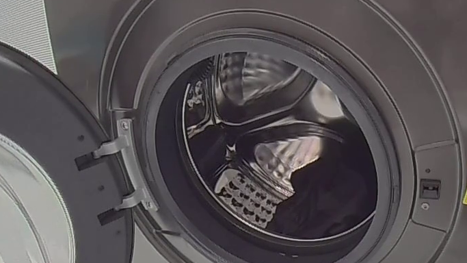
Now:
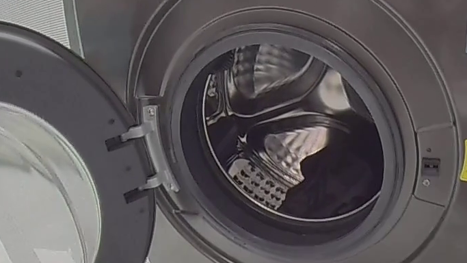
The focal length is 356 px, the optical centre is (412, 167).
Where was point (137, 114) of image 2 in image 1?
[111, 128]
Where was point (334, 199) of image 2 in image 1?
[326, 217]
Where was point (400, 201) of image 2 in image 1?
[396, 226]
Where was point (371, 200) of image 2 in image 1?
[365, 220]
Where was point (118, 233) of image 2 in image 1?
[94, 257]
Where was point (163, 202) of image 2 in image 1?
[143, 221]
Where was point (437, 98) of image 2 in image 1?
[438, 113]
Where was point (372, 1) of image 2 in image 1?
[362, 1]
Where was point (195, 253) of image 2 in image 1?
out of view
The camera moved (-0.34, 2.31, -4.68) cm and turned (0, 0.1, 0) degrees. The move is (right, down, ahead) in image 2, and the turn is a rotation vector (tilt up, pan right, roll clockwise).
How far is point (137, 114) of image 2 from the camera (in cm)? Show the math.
In image 1: (111, 128)
Lens distortion: too large to triangulate
Depth ≈ 41.4 cm
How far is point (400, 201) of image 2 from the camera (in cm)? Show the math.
In image 1: (396, 226)
Lens distortion: small
Without the rotation = (396, 226) rotated by (0, -0.1, 0) degrees = (395, 226)
Parallax in y = 226 - 201 = 25 px
Pixels from centre = 226 - 167 = 59 px
Depth = (focal length · move down - pixels from centre · move ahead) / parallax = (356 · 2.31 - 59 · (-4.68)) / 25 = (822.36 - (-276.12)) / 25 = 1098.48 / 25 = 43.9 cm
